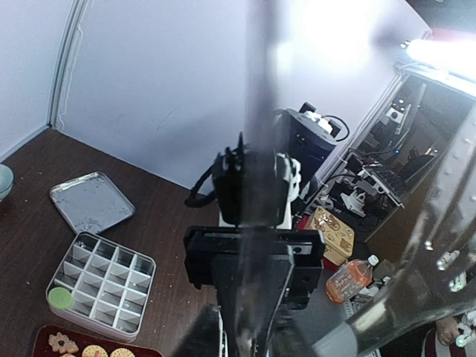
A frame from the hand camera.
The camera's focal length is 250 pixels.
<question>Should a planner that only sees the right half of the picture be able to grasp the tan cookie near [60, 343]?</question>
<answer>no</answer>
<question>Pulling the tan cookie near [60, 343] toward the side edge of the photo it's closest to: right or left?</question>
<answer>left</answer>
